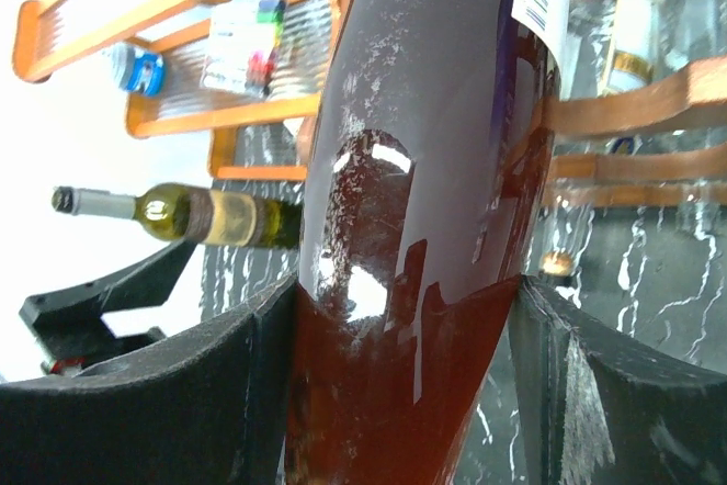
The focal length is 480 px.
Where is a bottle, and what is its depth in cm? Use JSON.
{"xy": [433, 142], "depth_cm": 11.4}
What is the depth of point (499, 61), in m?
0.118
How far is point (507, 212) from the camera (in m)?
0.122
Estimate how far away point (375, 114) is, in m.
0.116
